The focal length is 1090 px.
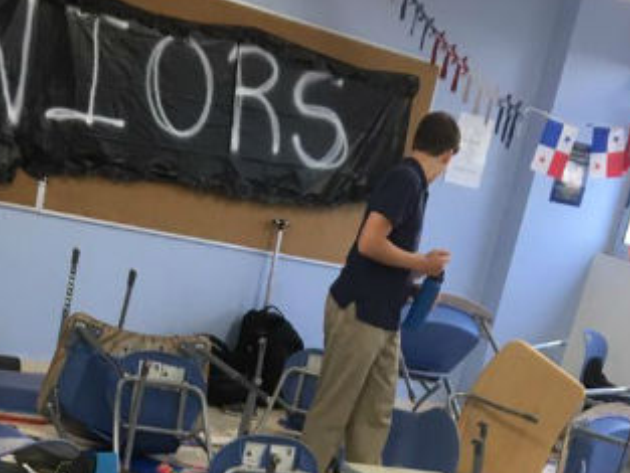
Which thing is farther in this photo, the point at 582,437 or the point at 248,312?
the point at 248,312

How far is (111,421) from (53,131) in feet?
5.41

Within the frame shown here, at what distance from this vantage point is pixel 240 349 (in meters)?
5.99

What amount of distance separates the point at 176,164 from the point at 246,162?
43cm

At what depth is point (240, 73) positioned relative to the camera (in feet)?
19.0

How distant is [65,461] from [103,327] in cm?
103

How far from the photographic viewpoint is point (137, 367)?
13.4 feet

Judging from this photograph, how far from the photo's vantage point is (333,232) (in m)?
6.44

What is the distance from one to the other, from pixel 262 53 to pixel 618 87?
265cm

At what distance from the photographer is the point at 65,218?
5.42 m

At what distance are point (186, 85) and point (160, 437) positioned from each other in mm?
2090

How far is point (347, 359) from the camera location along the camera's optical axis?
12.1ft

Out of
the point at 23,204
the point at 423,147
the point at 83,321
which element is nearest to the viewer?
the point at 423,147

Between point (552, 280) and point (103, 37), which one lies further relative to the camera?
point (552, 280)

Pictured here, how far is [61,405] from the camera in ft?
14.2

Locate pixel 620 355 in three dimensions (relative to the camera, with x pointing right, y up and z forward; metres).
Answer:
(2.05, -0.80, 7.27)

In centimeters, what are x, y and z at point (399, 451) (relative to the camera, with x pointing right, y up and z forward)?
(31, -80, 399)

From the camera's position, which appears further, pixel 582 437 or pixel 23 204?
pixel 23 204

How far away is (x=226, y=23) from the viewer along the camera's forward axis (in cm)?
572

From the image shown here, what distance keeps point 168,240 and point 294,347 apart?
0.92 metres

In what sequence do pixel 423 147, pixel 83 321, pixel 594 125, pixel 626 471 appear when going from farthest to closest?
pixel 594 125
pixel 83 321
pixel 423 147
pixel 626 471

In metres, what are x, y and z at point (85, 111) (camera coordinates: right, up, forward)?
(-1.12, 0.61, 5.35)

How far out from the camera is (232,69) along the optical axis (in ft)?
18.9
